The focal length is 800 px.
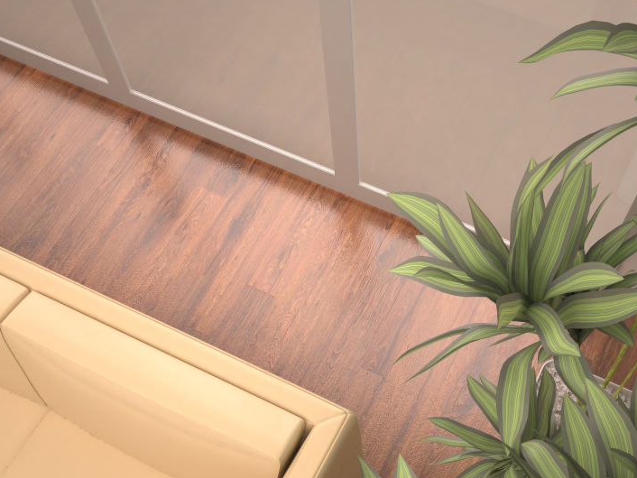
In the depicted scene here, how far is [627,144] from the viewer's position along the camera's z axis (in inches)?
85.4

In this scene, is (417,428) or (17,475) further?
(417,428)

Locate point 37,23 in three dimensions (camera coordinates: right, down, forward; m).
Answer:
(-1.07, -0.82, 3.25)

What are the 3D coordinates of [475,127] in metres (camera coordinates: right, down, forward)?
(0.47, -0.33, 2.43)

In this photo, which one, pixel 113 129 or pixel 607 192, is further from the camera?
pixel 113 129

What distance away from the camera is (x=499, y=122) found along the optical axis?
2358 millimetres

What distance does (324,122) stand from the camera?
2.81 metres

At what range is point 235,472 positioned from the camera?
1.90 meters

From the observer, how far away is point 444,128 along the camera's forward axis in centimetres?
251

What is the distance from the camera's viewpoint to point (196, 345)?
1.98m

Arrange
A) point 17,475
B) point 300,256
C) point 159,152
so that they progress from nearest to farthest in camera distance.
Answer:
point 17,475 → point 300,256 → point 159,152

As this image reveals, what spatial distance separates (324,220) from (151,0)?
0.96 m

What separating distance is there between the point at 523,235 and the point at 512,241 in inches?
3.8

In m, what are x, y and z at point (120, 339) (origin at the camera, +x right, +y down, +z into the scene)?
(-0.49, 0.25, 1.98)

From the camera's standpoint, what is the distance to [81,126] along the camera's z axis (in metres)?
3.40

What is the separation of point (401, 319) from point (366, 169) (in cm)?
56

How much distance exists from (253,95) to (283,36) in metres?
0.38

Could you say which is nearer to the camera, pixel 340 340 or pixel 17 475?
pixel 17 475

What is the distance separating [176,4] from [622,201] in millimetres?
1537

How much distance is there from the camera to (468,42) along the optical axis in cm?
217

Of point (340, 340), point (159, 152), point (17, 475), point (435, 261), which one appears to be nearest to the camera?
point (435, 261)

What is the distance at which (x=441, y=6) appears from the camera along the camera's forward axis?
6.97 feet

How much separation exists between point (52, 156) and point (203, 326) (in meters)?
1.01
